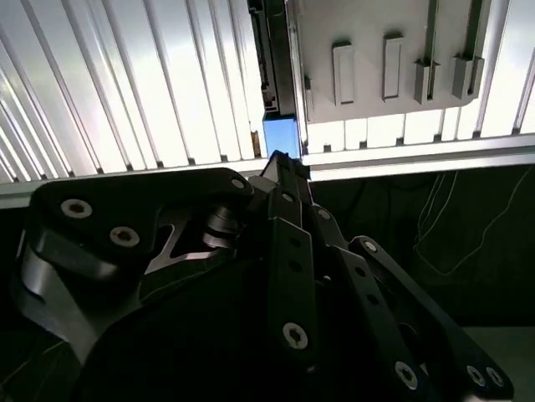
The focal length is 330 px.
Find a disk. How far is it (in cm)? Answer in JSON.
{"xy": [280, 135], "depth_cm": 20.1}
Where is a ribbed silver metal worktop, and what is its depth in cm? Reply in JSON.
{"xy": [126, 93], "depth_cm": 35.4}
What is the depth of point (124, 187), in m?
0.085
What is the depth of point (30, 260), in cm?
7.0
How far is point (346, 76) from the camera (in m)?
0.315
